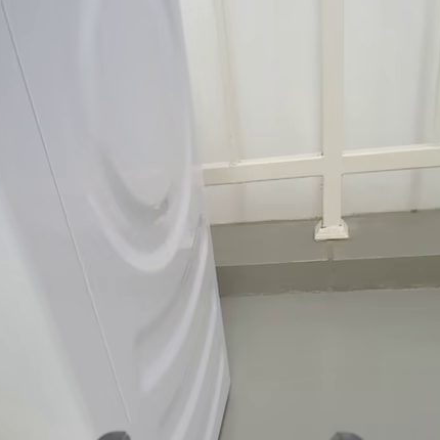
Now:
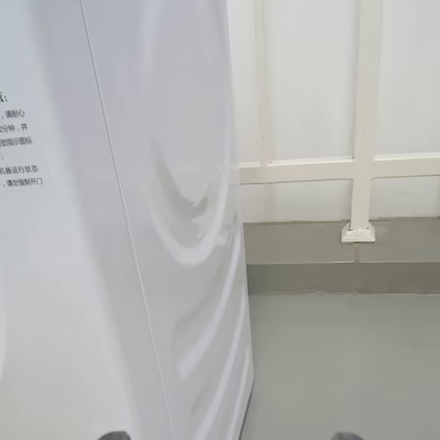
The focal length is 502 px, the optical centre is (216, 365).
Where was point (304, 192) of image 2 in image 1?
[275, 191]
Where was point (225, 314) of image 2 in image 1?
[194, 320]
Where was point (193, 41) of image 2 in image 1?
[141, 37]
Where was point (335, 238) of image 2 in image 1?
[308, 236]
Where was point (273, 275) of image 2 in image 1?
[246, 276]
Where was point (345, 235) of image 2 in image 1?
[318, 233]
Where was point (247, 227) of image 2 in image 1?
[214, 229]
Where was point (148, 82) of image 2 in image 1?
[88, 80]
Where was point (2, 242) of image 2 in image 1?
out of view
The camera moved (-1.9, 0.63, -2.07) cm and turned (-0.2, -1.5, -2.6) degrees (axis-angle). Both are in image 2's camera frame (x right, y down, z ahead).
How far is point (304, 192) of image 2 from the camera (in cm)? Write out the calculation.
Match in image 1: (275, 191)
Lens distortion: small
Corrected for the turn = (275, 191) rotated by (0.2, 1.5, 2.6) degrees = (296, 192)
Shift in x = 296 − 304 = -8 px, too small to triangulate
Estimated depth ≈ 111.2 cm
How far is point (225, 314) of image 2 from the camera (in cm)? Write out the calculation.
Match in image 1: (194, 320)
Lens distortion: small
Corrected for the turn = (194, 320) rotated by (0.2, 1.5, 2.6) degrees = (209, 318)
Shift in x = 209 − 225 = -16 px
Pixels from centre = 209 − 216 = -7 px
Depth = (focal length × move right − pixels from centre × move ahead) ÷ shift = (502 × (-1.9) − (-7) × (-2.07)) ÷ (-16) = (-953.8 − 14.49) ÷ (-16) = -968.29 ÷ (-16) = 60.5 cm
